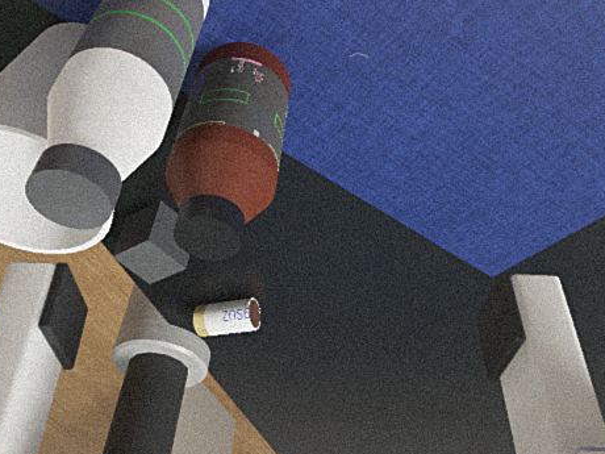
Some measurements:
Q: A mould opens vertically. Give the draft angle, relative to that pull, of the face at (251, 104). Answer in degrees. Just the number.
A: 0
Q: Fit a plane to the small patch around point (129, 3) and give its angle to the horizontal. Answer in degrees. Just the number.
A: 90
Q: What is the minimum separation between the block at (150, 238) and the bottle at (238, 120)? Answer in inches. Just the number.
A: 4
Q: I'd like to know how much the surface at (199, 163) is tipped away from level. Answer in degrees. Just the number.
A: 59
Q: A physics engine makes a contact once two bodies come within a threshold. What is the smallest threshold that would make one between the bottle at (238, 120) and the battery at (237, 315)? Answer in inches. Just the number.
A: 7
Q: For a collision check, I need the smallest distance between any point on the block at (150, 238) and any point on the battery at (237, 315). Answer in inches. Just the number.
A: 3
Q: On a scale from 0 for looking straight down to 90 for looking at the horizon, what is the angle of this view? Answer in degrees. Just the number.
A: 49
